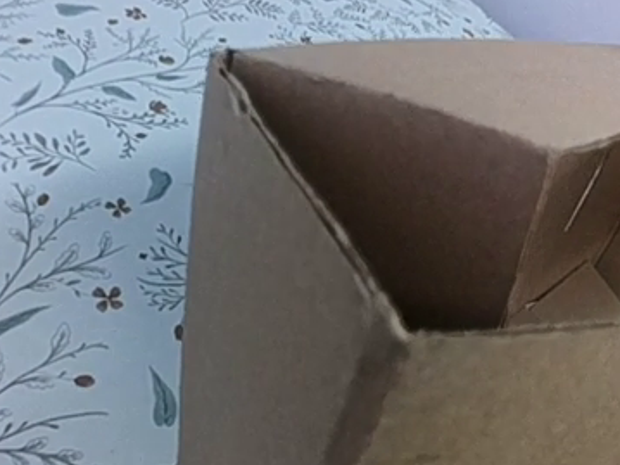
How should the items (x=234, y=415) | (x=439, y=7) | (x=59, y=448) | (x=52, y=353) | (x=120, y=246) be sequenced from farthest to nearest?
(x=439, y=7)
(x=120, y=246)
(x=52, y=353)
(x=59, y=448)
(x=234, y=415)

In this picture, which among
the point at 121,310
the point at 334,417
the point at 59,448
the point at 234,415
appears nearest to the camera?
the point at 334,417

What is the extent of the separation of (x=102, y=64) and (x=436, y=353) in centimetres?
35.2

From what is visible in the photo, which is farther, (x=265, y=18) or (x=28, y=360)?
(x=265, y=18)

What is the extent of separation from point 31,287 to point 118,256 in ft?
0.15

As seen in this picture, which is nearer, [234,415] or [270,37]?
[234,415]

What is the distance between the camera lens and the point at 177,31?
16.06 inches

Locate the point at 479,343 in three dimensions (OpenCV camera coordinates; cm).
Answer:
(1.7, 1.1, 5.7)

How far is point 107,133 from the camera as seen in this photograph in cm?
31.7

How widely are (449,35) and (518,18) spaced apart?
21.2 centimetres

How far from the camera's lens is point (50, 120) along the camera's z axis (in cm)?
30.6

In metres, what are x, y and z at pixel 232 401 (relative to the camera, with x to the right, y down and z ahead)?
(-0.014, 0.029, 0.098)

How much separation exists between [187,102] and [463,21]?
43.6cm

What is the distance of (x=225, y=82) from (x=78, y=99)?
0.890 feet

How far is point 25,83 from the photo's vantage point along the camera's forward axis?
31.6cm

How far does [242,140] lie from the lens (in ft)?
0.28

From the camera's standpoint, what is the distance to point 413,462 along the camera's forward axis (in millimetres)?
67

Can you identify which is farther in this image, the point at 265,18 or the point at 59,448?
the point at 265,18

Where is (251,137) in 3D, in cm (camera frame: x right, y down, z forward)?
(-0.8, -1.3, 8.1)

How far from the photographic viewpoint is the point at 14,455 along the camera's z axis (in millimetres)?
191

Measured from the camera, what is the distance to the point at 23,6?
363 mm

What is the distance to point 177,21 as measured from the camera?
1.370ft

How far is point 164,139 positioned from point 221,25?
151mm
